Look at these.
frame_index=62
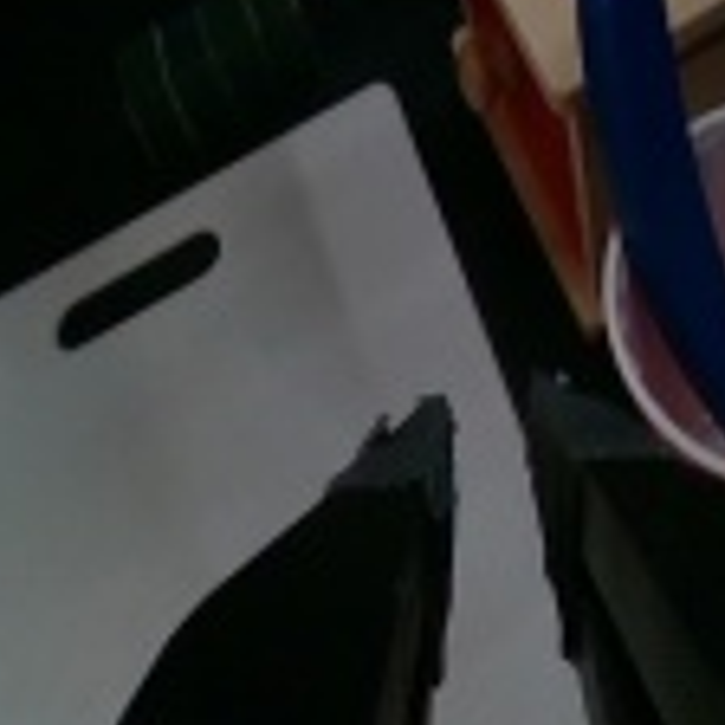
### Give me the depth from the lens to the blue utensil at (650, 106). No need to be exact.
~252 millimetres.

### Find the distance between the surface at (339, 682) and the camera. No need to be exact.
~80 millimetres.

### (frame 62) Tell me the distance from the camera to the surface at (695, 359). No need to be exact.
~268 millimetres.

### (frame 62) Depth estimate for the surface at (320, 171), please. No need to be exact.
~484 millimetres.

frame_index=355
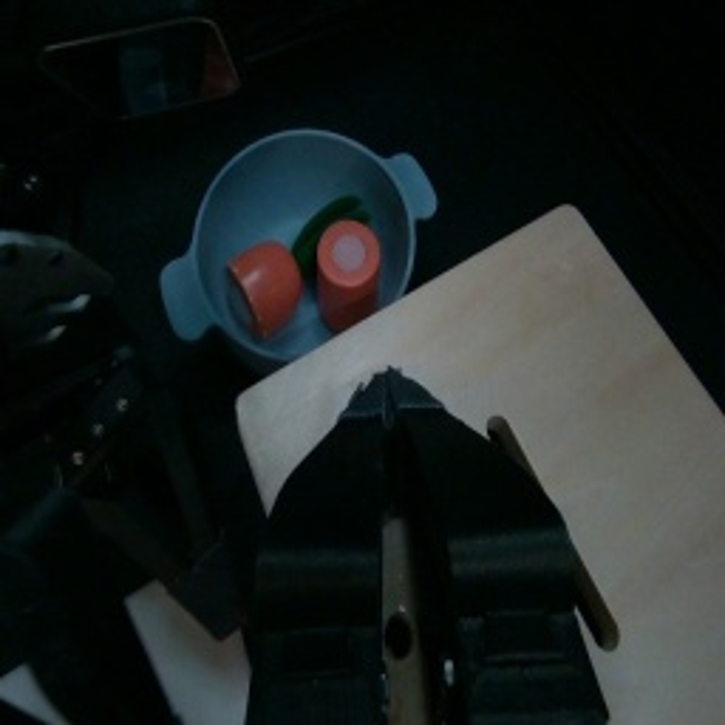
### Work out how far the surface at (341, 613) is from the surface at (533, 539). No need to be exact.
~33 millimetres.

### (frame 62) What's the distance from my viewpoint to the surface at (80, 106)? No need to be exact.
~555 millimetres.

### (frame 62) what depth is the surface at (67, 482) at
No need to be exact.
~443 millimetres.

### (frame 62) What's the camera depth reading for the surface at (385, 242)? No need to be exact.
~454 millimetres.

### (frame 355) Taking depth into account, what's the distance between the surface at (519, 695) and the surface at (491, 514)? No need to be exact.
~22 millimetres.

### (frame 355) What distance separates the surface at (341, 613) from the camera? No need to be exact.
~69 millimetres.

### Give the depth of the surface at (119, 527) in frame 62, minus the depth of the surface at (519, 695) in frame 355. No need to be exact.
362 millimetres.

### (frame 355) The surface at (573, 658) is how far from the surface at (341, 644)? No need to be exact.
~36 millimetres.

